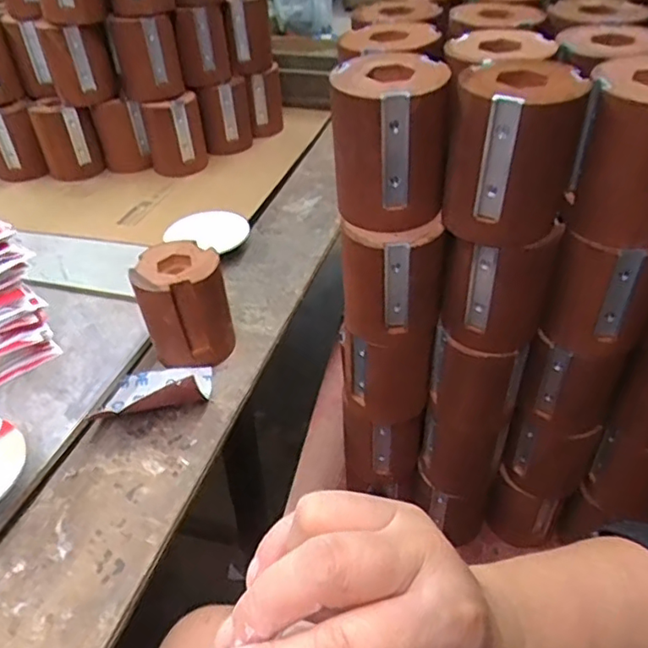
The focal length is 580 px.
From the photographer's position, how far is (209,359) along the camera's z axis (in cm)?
54.5

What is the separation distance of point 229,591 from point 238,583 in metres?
0.022

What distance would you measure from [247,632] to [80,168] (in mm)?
811

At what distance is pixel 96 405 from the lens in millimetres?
511

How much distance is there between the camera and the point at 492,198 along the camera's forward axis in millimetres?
383

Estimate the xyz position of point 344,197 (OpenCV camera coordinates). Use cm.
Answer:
(1.5, -9.4, 43.2)

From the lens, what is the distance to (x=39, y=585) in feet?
1.315

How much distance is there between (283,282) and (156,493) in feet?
0.908

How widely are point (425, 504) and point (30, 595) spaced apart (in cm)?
39.3

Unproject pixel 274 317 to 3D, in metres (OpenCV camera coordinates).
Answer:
(-0.051, -0.007, 0.599)

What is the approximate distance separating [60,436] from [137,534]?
0.377ft

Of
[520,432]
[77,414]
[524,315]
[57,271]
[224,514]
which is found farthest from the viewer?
[224,514]

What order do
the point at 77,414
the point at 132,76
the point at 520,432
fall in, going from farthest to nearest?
the point at 132,76
the point at 520,432
the point at 77,414

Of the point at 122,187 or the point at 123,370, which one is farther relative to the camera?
the point at 122,187

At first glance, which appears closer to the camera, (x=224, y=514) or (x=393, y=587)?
(x=393, y=587)

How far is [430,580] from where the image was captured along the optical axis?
17.6 cm

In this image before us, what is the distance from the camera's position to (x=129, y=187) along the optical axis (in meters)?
0.822

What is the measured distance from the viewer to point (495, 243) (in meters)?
0.394

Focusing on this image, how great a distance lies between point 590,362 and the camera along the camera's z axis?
1.492ft

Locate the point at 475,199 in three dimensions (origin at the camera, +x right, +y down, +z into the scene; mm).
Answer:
(102, -83, 389)

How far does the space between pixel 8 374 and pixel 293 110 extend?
62.8cm

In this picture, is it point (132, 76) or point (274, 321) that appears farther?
point (132, 76)

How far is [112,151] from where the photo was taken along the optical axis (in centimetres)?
84.5
